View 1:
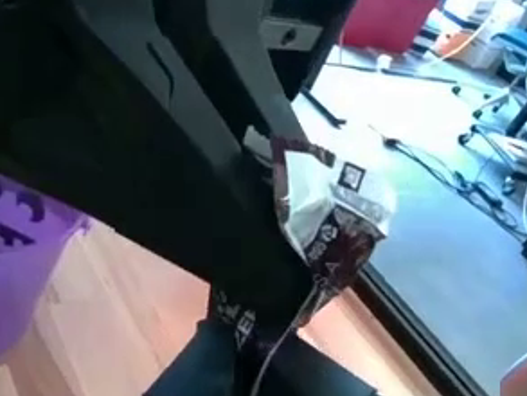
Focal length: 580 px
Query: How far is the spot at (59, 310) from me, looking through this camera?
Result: ~44.0 cm.
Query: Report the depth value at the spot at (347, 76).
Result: ~410.3 cm.
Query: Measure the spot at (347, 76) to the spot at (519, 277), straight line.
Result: ~185.6 cm.
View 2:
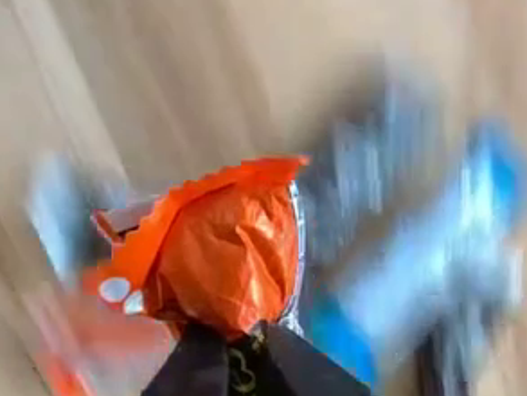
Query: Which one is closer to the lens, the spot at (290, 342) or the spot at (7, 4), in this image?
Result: The spot at (290, 342).
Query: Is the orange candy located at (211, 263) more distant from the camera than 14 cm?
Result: No.
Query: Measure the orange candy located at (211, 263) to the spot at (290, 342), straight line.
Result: ~1.8 cm.
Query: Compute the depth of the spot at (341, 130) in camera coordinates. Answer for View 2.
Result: ~21.1 cm.
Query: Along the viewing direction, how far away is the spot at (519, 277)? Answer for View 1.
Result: ~280.9 cm.
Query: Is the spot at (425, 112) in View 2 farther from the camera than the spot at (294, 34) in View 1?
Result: Yes.
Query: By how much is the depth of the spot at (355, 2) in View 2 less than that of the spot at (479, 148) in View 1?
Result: 360.3 cm.
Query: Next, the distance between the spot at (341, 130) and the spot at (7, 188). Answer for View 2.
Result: ~11.5 cm.
